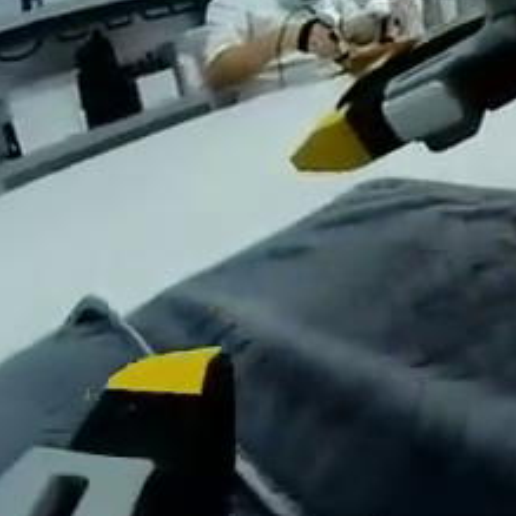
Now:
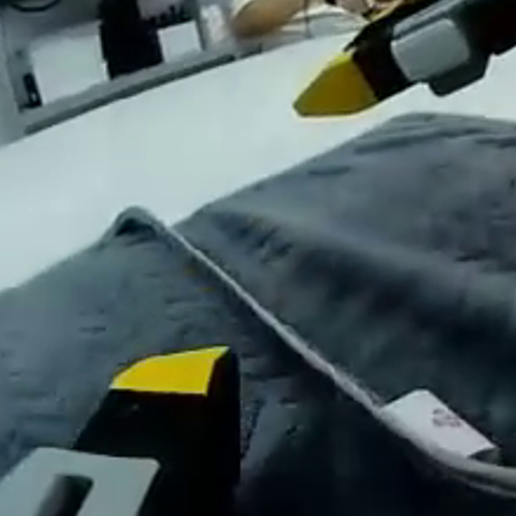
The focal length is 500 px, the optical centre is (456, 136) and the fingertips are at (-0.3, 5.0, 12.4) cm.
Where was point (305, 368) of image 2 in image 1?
[251, 496]
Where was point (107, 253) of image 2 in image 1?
[66, 343]
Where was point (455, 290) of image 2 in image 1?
[410, 402]
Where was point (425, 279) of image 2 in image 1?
[378, 387]
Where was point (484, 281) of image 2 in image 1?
[440, 391]
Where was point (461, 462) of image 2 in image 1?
out of view
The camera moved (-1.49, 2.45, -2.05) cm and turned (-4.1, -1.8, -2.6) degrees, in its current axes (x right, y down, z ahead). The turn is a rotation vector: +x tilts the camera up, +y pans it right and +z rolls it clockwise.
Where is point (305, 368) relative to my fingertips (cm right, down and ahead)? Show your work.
In image 1: (251, 496)
Lens distortion: too large to triangulate
Depth by eye ≈ 15.2 cm
Right of the camera ≈ -5.2 cm
Down from the camera ≈ 7.9 cm
From the fingertips = (right, down, depth) − fingertips = (-5.2, 7.9, 15.2) − (-0.3, 5.0, 12.4) = (-4.9, 2.9, 2.8) cm
Between the fingers? no
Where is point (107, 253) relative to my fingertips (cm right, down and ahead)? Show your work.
In image 1: (66, 343)
Lens distortion: too large to triangulate
Depth by eye ≈ 23.6 cm
Right of the camera ≈ -20.6 cm
Down from the camera ≈ 6.9 cm
From the fingertips = (right, down, depth) − fingertips = (-20.6, 6.9, 23.6) − (-0.3, 5.0, 12.4) = (-20.3, 1.9, 11.2) cm
Between the fingers? no
